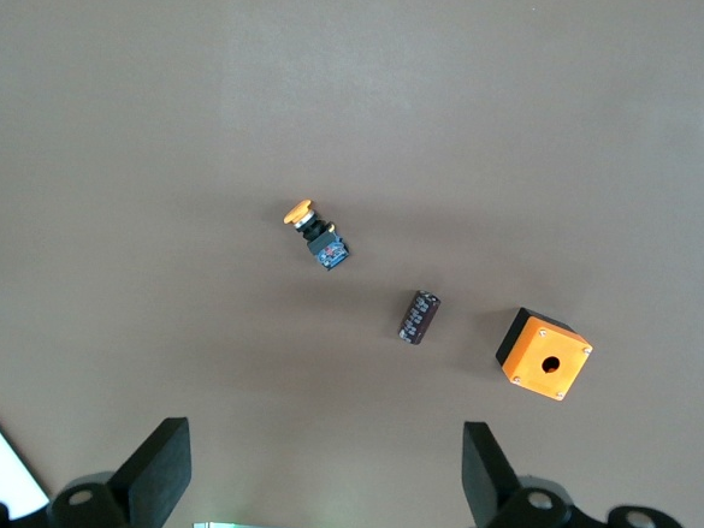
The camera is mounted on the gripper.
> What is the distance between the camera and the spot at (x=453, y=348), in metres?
Approx. 0.603 metres.
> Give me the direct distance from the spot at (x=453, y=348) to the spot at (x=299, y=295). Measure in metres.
Approx. 0.210 metres.
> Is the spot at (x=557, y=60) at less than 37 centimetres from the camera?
No.
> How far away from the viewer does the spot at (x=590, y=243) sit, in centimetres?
Approx. 56.3 centimetres.
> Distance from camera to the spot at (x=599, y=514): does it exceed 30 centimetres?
Yes.
